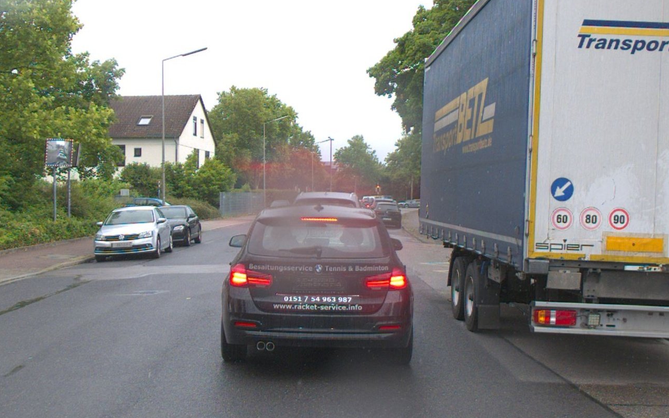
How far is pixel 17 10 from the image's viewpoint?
2817cm

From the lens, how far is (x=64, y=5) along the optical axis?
30.3 meters

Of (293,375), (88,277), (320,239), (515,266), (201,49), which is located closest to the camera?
(293,375)

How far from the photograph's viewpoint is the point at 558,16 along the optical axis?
735 centimetres

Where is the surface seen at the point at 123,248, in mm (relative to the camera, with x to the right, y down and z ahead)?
(-5712, 1015, 22638)

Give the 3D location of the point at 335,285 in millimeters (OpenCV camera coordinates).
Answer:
(6, 612, 7063)

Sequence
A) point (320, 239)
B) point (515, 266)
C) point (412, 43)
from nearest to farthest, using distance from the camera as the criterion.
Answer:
1. point (320, 239)
2. point (515, 266)
3. point (412, 43)

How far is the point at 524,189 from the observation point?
7.38m

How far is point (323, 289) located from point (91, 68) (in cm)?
3482

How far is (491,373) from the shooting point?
7.57 meters

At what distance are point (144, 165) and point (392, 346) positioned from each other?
2211 inches

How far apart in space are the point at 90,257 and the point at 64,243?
17.9 feet

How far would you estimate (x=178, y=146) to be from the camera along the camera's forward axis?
6881cm

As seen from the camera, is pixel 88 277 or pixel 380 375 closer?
pixel 380 375

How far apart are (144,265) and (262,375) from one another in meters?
13.5

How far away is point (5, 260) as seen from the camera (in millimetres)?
21201

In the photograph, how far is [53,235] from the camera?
27.6m

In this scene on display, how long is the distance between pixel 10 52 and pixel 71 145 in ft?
18.3

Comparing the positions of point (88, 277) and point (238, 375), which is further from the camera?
point (88, 277)

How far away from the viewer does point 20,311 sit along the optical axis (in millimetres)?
11866

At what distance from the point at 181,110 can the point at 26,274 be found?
5472cm

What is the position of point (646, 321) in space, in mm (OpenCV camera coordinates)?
(2731, 935, 7530)

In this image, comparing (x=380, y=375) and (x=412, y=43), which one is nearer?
(x=380, y=375)
